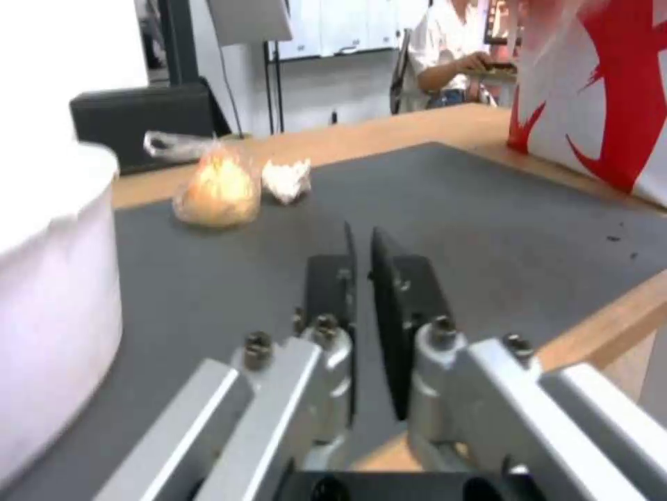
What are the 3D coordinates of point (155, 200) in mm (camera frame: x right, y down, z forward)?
(-241, -53, 457)

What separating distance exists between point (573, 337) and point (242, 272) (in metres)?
0.262

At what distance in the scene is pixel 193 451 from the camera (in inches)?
2.57

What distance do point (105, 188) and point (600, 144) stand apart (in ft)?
1.728

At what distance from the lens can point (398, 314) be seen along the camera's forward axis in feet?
0.325

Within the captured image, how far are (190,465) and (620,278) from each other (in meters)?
0.344

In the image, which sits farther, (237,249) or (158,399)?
(237,249)

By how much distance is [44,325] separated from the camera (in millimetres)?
157

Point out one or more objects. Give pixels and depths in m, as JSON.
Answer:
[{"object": "bag wall", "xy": [597, 90], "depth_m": 0.403}]

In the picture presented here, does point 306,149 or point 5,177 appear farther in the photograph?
point 306,149

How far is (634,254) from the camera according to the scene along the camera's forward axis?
30.6cm

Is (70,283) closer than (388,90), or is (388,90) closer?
(70,283)

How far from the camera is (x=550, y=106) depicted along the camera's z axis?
1.562 ft

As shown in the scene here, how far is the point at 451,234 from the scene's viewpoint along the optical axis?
0.351 meters

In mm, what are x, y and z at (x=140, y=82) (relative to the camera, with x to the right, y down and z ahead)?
(-360, -238, 625)

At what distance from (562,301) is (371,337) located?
0.153m

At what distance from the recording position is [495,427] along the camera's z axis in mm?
70

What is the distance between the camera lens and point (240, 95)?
9.332 ft
